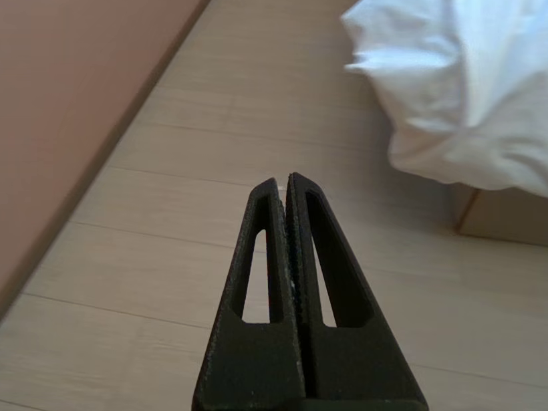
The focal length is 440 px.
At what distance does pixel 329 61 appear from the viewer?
1.564m

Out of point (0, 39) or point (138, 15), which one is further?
point (138, 15)

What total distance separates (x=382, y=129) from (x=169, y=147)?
609mm

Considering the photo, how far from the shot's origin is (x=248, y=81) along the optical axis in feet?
4.778

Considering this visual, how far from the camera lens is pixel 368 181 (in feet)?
3.713

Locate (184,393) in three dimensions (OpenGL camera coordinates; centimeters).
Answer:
(-15.3, -32.0, -73.1)

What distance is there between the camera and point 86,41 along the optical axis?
98.5 centimetres

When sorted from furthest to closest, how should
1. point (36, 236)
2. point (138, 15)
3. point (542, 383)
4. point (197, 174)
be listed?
point (138, 15), point (197, 174), point (36, 236), point (542, 383)

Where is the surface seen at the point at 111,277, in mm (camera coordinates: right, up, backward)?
(-339, -150, -897)

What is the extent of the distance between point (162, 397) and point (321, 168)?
26.84 inches

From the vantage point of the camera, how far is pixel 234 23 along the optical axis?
1767mm

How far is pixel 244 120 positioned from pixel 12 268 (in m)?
0.741

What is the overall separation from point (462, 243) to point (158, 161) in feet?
2.528

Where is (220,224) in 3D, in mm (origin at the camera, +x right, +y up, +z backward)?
(-123, -45, -1011)

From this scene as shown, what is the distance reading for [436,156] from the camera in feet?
2.292

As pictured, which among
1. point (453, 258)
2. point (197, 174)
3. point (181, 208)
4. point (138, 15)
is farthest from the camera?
point (138, 15)

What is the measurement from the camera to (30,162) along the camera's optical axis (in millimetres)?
842

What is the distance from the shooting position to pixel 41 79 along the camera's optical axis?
33.18 inches

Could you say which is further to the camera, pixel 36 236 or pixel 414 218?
pixel 414 218

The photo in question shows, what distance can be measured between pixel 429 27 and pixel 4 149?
73.2 centimetres

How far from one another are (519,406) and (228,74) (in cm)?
121.4

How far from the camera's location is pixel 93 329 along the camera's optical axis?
81.0 cm

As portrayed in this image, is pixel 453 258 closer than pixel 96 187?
Yes
